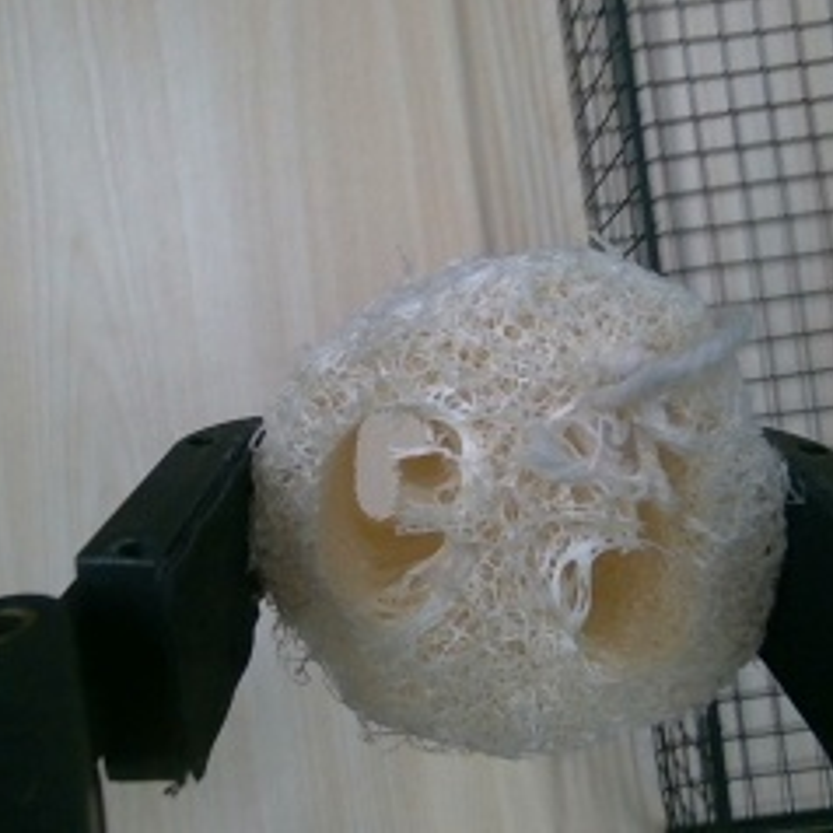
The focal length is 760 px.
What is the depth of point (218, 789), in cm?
25.8
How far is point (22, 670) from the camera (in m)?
0.057
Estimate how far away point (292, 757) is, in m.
0.258
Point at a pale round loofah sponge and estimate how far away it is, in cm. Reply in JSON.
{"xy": [519, 474], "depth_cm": 7.0}
